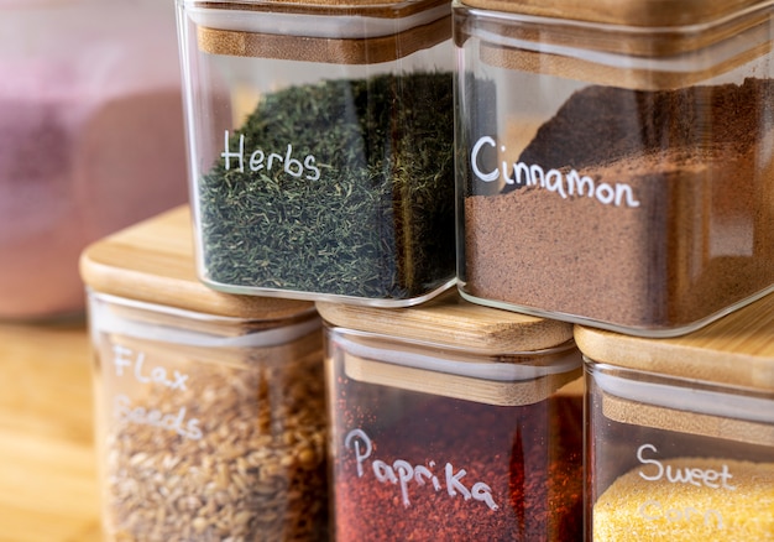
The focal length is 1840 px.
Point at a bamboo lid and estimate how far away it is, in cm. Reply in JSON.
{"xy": [453, 324], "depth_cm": 57.9}
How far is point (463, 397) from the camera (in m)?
0.591
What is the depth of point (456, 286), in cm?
60.2
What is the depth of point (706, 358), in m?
0.542
